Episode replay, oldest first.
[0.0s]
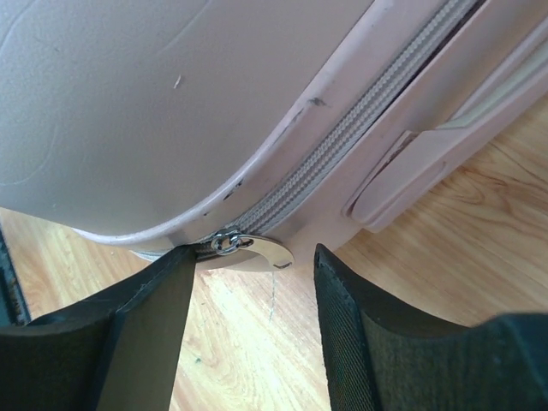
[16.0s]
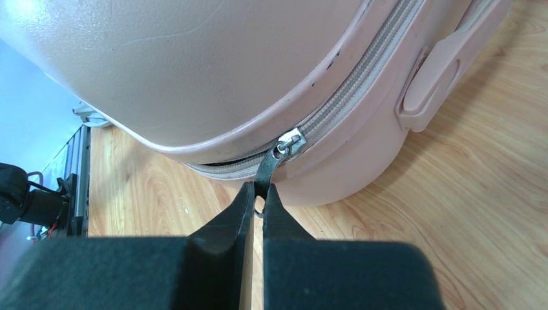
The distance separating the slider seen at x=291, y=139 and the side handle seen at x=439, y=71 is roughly 8.6cm.
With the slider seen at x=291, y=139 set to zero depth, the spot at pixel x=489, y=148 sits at 6.1cm.
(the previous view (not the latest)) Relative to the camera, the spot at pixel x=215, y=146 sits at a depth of 10.5cm.
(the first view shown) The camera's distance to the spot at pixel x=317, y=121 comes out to 11.0cm.
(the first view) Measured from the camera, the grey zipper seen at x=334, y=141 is 12.0cm away.
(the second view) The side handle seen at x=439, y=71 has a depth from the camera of 14.1cm.
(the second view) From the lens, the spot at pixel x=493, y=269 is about 16.1cm away.
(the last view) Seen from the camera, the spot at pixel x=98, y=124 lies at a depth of 63.0cm.
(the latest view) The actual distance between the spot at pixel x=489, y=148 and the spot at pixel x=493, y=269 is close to 7.9cm.
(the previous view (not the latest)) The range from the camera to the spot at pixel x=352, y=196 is 15.5cm.
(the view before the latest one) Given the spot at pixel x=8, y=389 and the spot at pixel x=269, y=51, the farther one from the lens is the spot at pixel x=269, y=51.
